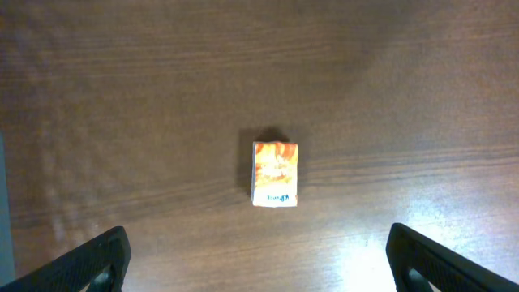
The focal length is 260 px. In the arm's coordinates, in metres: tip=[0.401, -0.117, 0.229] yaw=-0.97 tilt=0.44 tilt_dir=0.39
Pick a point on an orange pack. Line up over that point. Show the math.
Orange pack: at (274, 167)
Going straight down, the gripper lands at: (241, 168)
Error right in the picture ≈ 0.038 m
Error up in the picture ≈ 0.006 m
Picture right, in the arm's axes = (cos(yaw), sin(yaw)) = (cos(-0.97), sin(-0.97)) = (0.565, -0.825)
Picture up, in the arm's axes = (-sin(yaw), cos(yaw)) = (0.825, 0.565)
Move = error right · picture right + error up · picture up = 0.038 · (0.565, -0.825) + 0.006 · (0.825, 0.565) = (0.026, -0.028) m
Goal = tip + move = (0.401, -0.117) + (0.026, -0.028) = (0.427, -0.145) m
Distance to move = √(0.026² + (-0.028)²) = 0.038 m
Lined up before moving (within 0.02 m)? 0.038 ≥ 0.02, so no
